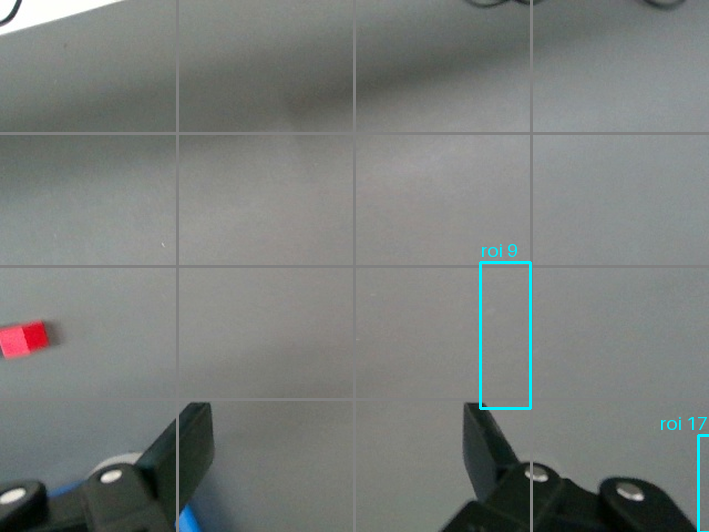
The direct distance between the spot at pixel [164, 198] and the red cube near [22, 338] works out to 269 millimetres.
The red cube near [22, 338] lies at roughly 576 millimetres from the camera.
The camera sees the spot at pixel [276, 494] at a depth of 629 millimetres.
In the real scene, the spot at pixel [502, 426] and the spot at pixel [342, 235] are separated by 356 millimetres, point to point.
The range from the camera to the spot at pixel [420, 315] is 600 millimetres.
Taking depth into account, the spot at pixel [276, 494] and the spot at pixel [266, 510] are 29 millimetres apart.
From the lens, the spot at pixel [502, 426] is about 614 millimetres away.
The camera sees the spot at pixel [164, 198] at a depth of 585 millimetres.
